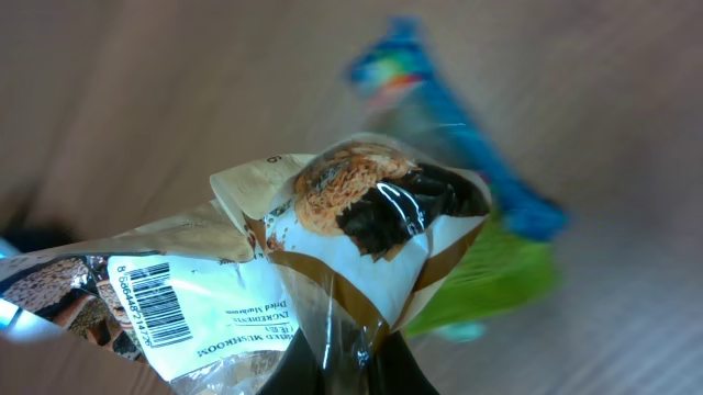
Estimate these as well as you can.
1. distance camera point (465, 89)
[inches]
10.6 in.
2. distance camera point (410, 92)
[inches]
11.2 in.
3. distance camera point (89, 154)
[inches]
16.7 in.
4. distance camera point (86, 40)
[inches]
15.2 in.
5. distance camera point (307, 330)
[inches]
3.1 in.
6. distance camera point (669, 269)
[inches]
9.2 in.
